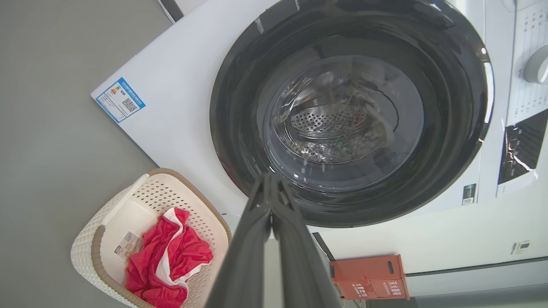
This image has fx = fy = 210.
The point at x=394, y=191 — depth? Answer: The camera is 0.461 meters from the point at x=394, y=191.
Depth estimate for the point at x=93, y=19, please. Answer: It's about 0.545 meters away.
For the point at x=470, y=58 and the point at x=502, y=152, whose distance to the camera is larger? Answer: Looks like the point at x=502, y=152.
